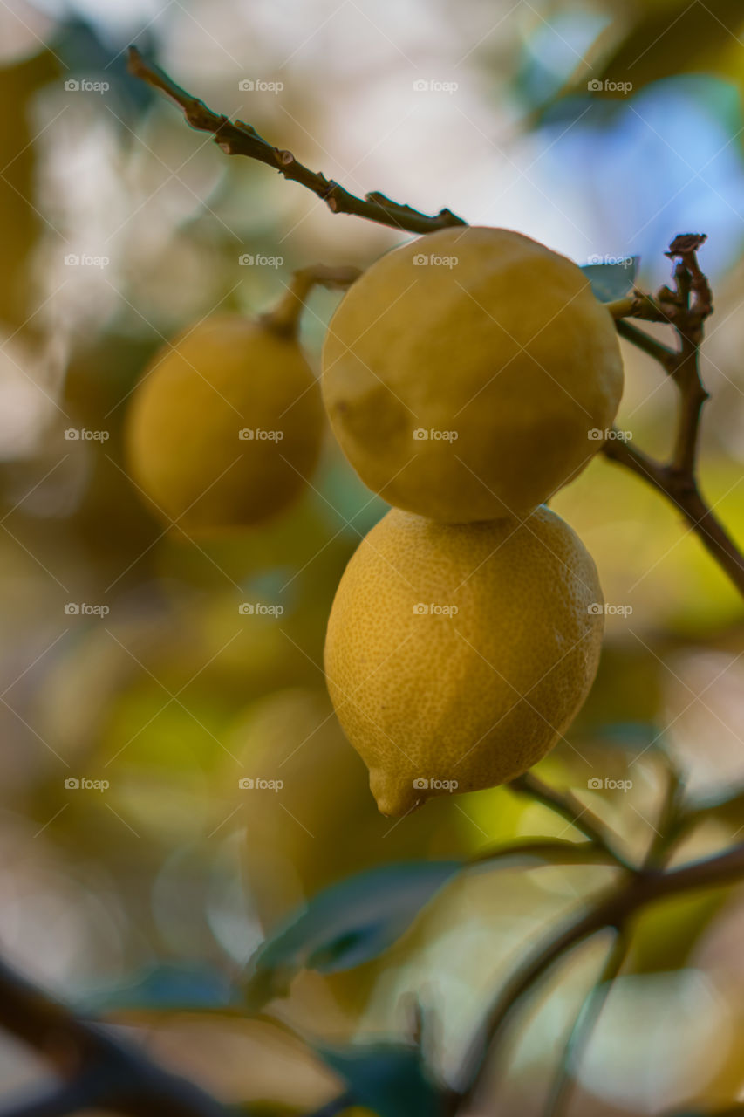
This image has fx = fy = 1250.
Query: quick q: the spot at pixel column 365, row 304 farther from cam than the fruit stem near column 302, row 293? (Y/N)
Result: N
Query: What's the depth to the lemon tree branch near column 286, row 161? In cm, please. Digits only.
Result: 24.2
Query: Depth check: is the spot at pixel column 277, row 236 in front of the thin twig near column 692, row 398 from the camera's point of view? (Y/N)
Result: N
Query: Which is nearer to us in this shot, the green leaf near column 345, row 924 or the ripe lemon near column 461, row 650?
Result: ripe lemon
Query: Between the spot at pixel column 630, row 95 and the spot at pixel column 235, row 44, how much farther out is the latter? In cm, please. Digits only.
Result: 9.3
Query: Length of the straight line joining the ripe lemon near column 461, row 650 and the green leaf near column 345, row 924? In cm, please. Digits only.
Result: 11.4
